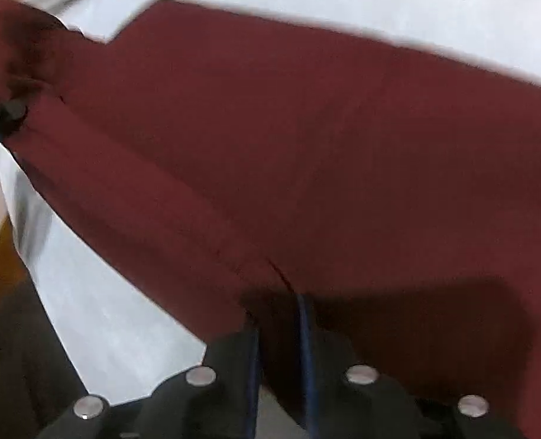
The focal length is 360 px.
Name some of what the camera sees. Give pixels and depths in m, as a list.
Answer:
- pants (336, 162): 0.156 m

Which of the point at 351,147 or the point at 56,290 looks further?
the point at 56,290

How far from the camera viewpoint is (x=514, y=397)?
9.2 centimetres

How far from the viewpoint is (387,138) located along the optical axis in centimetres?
15.0

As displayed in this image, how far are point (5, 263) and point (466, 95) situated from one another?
146.0cm

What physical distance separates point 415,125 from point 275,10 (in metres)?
0.17

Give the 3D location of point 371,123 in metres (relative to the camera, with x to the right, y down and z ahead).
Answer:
(0.045, -0.043, 0.156)

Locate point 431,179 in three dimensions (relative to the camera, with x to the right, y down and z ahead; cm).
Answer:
(6.4, -1.6, 13.5)

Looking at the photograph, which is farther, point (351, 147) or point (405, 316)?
point (351, 147)

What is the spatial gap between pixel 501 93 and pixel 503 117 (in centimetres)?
1.6

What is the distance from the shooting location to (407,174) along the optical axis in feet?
0.46

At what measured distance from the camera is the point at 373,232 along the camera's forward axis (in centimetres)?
13.9

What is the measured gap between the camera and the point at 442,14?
179 mm

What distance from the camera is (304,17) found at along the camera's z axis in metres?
0.23

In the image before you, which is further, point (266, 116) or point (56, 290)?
point (56, 290)

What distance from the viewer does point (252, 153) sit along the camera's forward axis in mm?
173

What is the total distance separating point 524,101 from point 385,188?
7.7cm

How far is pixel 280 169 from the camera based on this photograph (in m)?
0.17
